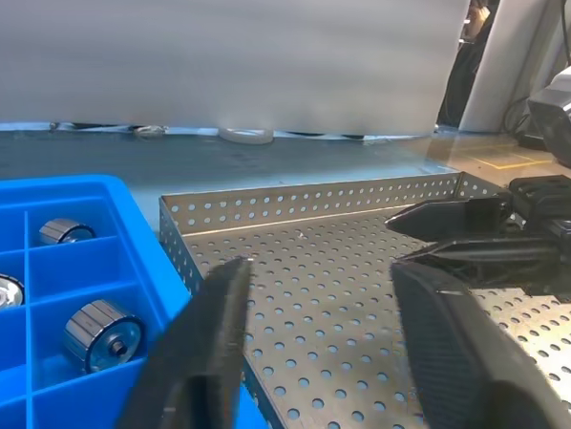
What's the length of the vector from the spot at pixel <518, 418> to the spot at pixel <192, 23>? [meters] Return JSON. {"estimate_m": 0.637}
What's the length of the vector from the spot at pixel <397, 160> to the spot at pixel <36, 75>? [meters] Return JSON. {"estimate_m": 0.583}
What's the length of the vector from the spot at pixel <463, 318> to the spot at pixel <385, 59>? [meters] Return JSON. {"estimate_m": 0.770}
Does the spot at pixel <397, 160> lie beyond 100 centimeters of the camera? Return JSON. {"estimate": false}
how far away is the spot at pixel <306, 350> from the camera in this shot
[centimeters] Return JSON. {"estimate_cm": 22.7}
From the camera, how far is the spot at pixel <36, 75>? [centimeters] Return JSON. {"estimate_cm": 52.6}
